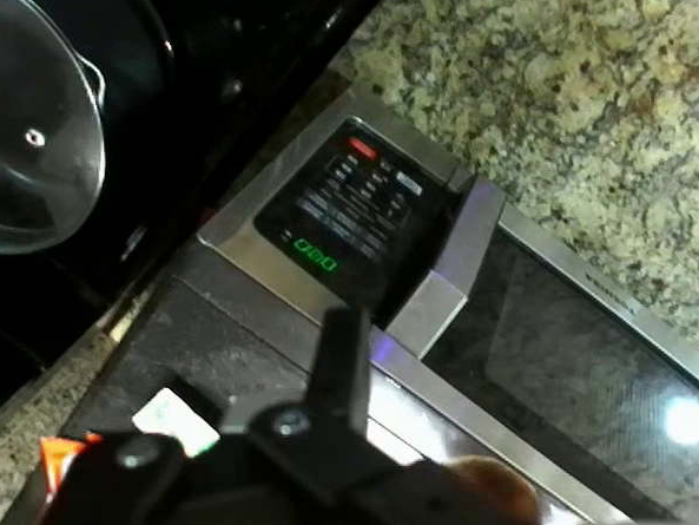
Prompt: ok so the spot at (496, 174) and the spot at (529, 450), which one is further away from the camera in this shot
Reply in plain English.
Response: Probably the spot at (496, 174).

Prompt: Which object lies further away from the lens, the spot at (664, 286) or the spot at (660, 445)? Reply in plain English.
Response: The spot at (664, 286) is farther.

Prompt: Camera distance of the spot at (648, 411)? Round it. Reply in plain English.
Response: Maybe 0.60 meters.

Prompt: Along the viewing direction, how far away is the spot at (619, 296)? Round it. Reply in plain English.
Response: About 0.66 meters.

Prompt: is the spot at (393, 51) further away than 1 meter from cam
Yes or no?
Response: no

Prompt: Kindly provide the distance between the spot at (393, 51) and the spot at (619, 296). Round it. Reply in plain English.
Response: Somewhere around 0.26 meters.

